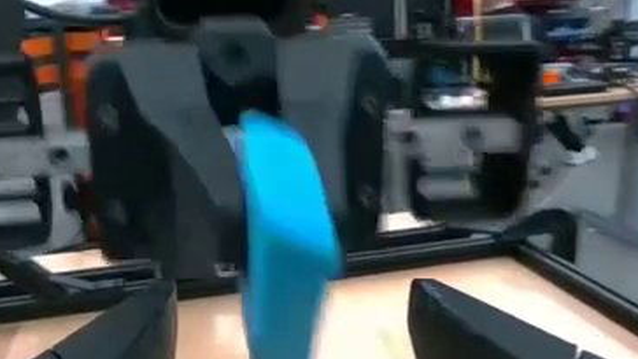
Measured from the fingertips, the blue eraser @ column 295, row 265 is 0.03 meters away.
